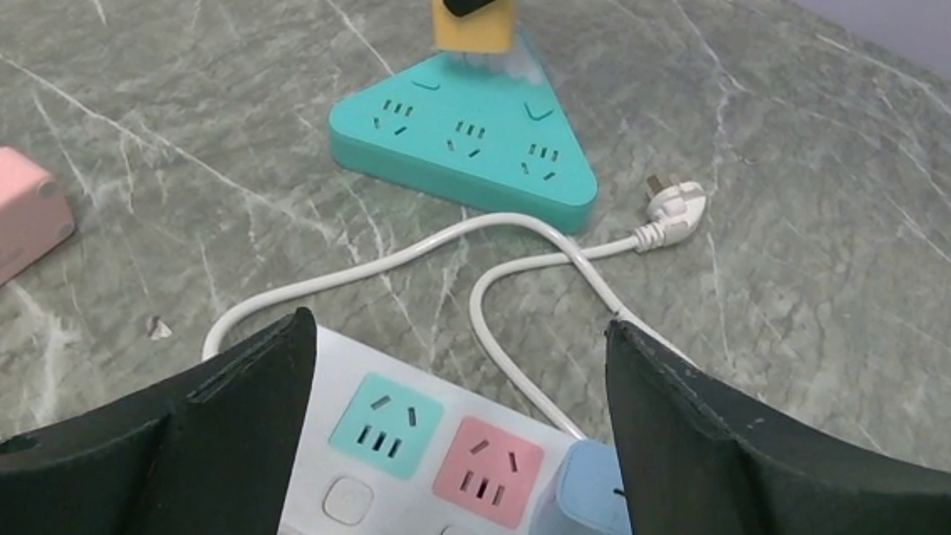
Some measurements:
To start with the rightmost of the two items in the image, which should the arm pick up, the white power strip or the plug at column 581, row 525?
Answer:
the plug
Turning the picture a quarter turn clockwise, is the plug then below or above the white power strip?
Answer:
below
